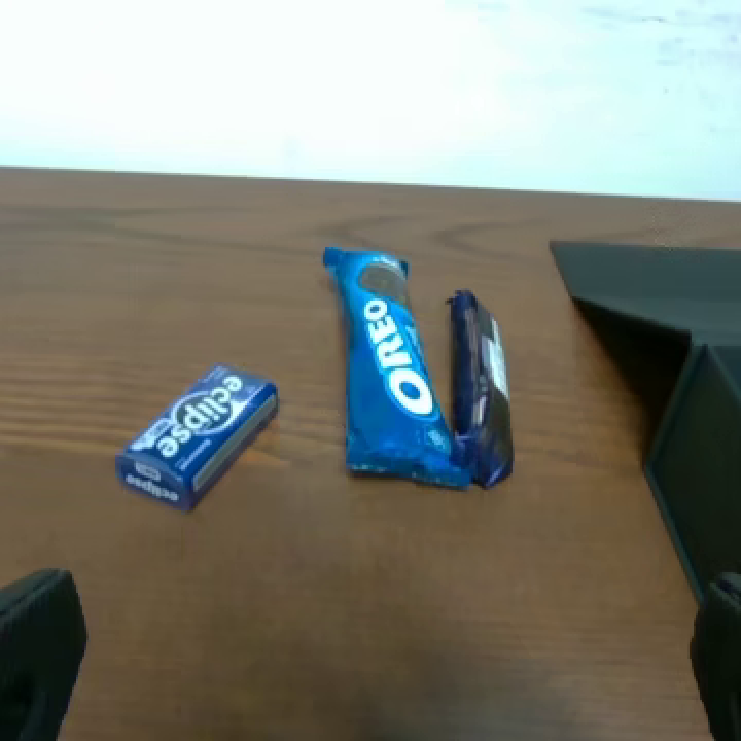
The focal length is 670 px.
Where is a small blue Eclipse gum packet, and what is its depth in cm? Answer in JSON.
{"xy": [198, 435], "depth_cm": 30.7}
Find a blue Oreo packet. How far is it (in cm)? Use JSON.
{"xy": [400, 439], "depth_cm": 30.1}
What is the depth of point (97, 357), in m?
0.386
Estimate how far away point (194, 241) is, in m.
0.500
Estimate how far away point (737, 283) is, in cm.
48.9
